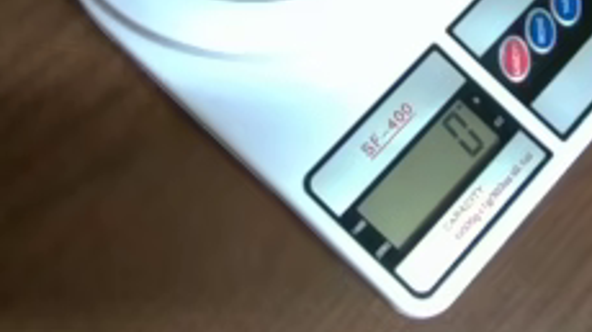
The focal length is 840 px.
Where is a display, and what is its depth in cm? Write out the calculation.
Location: (456, 145)
Opposite edges: (378, 227), (480, 118)
Span in pixels = sqrt((480 - 378)^2 + (227 - 118)^2) = 149 px
Actual span: about 5.1 cm
Distance from the camera = focal length * actual span / span in pixels = 840 * 5.1 / 149 = 28.8 cm
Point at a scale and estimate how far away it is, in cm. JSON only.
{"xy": [410, 91], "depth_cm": 28.2}
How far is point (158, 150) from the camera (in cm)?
29.5
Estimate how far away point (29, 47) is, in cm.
30.5
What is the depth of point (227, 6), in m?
0.264
